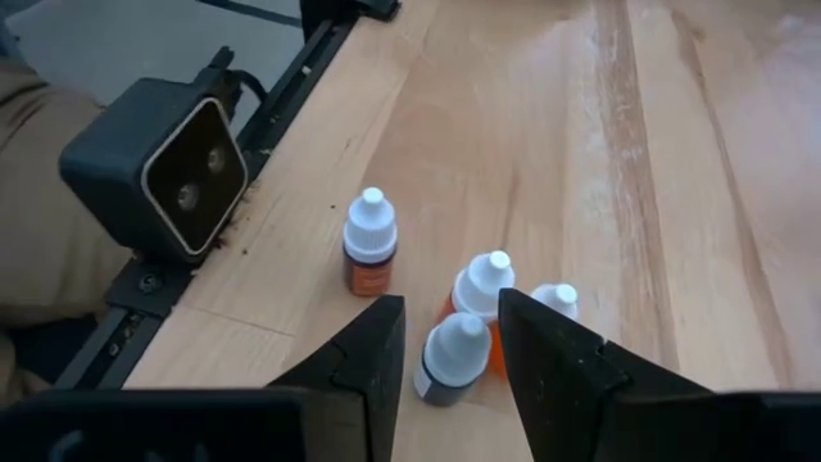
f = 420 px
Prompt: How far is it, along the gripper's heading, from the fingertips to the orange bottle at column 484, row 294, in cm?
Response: 1.0 centimeters from the fingertips.

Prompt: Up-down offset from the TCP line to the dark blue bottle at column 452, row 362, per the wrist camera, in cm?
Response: Target offset 1.5 centimeters down.

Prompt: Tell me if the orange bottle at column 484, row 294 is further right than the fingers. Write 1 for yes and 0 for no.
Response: 1

